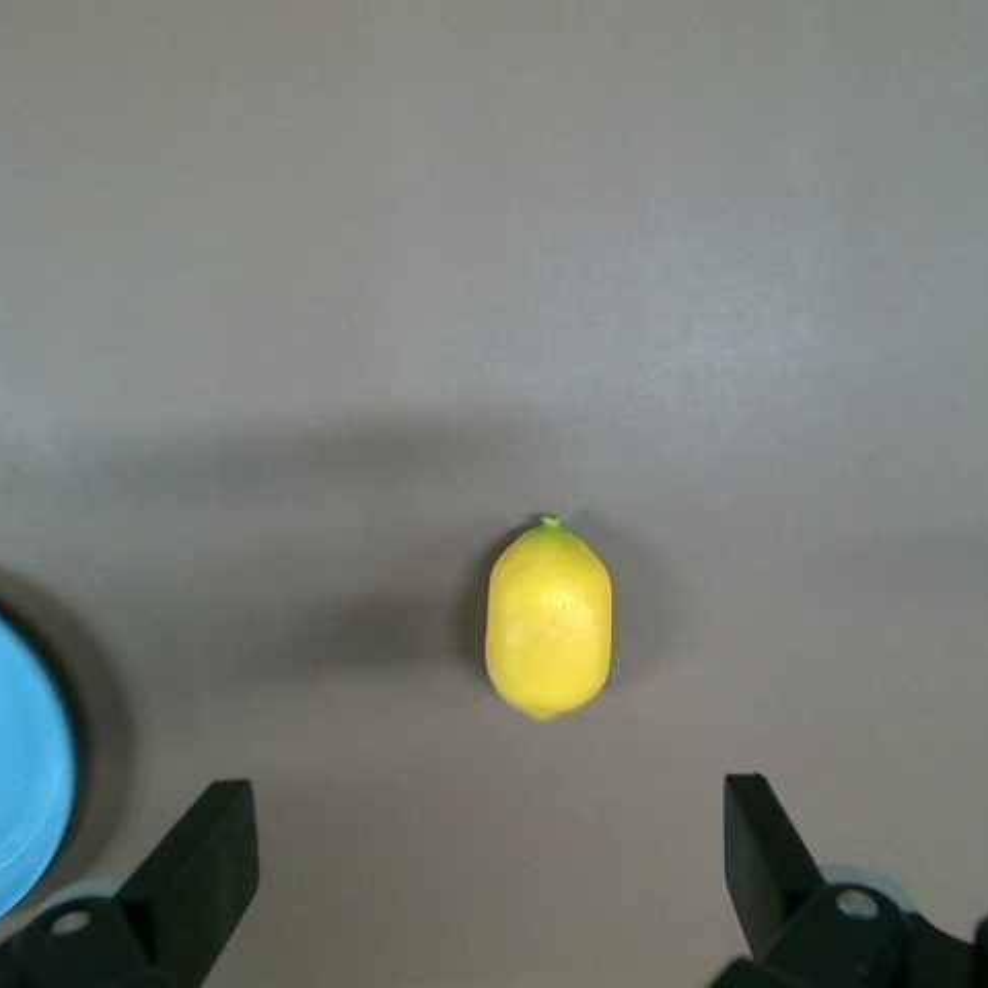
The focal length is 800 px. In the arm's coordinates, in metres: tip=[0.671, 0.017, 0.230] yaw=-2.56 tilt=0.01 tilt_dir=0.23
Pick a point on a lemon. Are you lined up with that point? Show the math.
Lemon: pixel (550, 587)
Where the gripper would land: (520, 584)
Gap right in the image ≈ 0.013 m
Gap up in the image ≈ 0.000 m
Image right, in the arm's axes = (cos(yaw), sin(yaw)) = (cos(-2.56), sin(-2.56)) = (-0.836, -0.549)
Image up, in the arm's axes = (-sin(yaw), cos(yaw)) = (0.549, -0.836)
Move = gap right × image right + gap up × image up = 0.013 × (-0.836, -0.549) + 0.000 × (0.549, -0.836) = (-0.011, -0.007) m
New position = tip + move = (0.671, 0.017) + (-0.011, -0.007) = (0.660, 0.010) m
Length of the move = √((-0.011)² + (-0.007)²) = 0.013 m
Lined up (within 0.02 m)? 0.013 < 0.02, so yes
